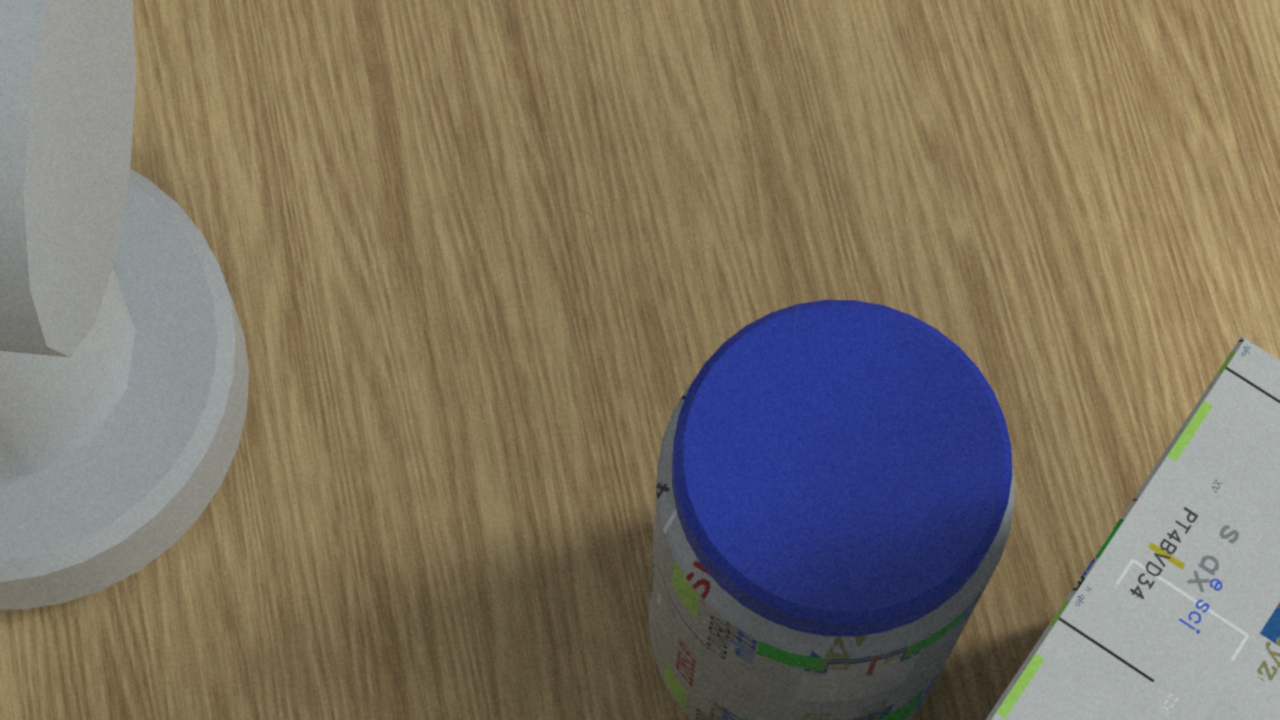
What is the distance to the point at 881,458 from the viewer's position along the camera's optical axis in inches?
21.26

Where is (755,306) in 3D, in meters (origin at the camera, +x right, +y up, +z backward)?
(0.031, 0.014, -0.705)

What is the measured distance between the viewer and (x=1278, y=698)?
0.455 m

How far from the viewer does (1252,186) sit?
71.8 cm

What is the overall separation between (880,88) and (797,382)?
200 millimetres

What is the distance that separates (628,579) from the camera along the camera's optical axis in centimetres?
67.9

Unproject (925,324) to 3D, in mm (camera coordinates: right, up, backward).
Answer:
(59, 7, -551)

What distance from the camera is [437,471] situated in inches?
27.10

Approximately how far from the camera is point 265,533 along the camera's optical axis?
0.682m

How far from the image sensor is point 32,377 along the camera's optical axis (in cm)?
60.2

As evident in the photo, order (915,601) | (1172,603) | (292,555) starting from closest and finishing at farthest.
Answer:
(1172,603)
(915,601)
(292,555)

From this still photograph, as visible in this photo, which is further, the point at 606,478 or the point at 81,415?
the point at 606,478

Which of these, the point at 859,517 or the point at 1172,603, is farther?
the point at 859,517

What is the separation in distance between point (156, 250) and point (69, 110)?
0.158 meters

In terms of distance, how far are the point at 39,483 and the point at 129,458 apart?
0.89 inches

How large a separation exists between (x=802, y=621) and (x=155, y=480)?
7.58 inches

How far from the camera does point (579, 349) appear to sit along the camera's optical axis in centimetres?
70.0
